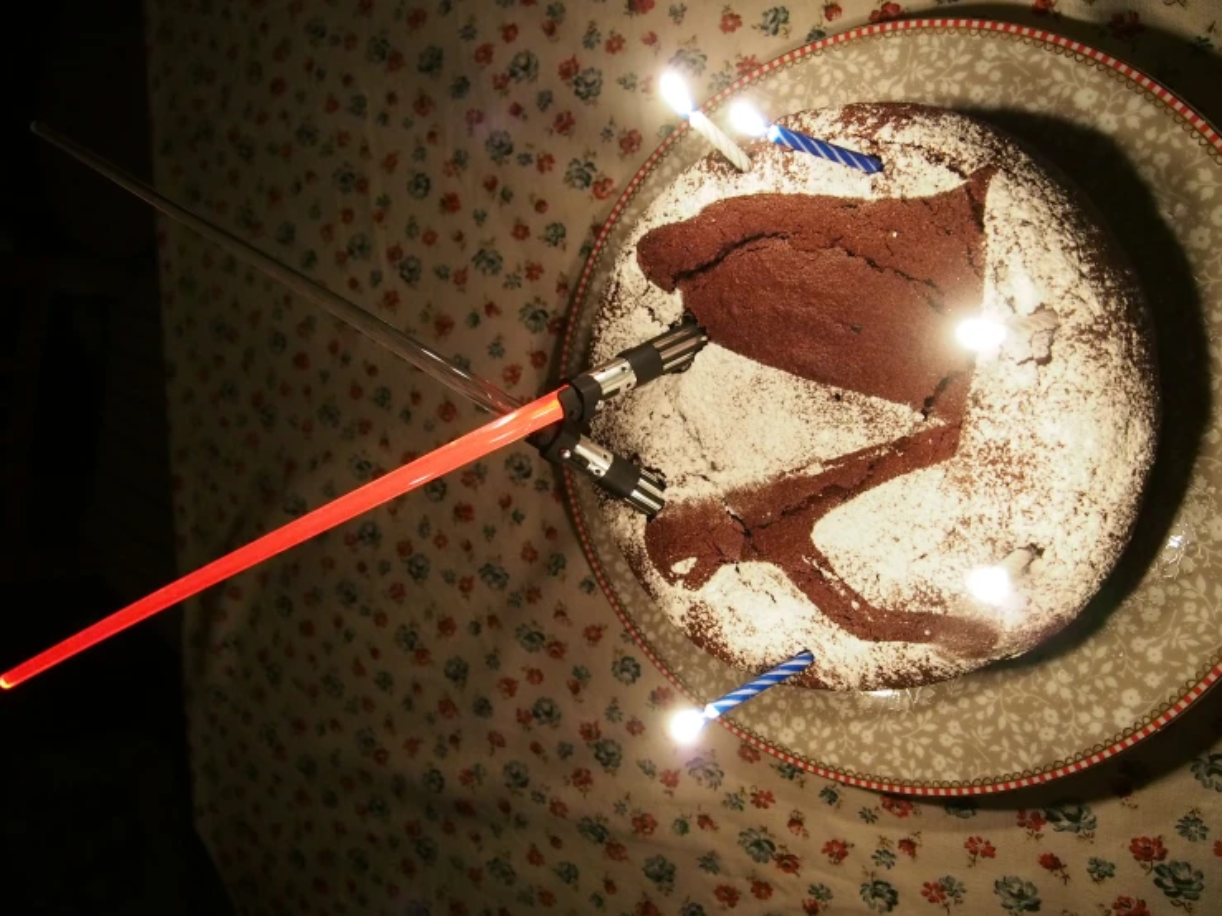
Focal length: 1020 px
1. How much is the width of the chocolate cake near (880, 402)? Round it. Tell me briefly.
0.23 m or so.
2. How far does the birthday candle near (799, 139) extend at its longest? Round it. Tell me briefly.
Roughly 0.06 m.
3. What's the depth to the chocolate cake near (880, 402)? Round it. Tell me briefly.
About 0.41 m.
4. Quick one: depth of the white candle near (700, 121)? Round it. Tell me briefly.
Close to 0.38 m.
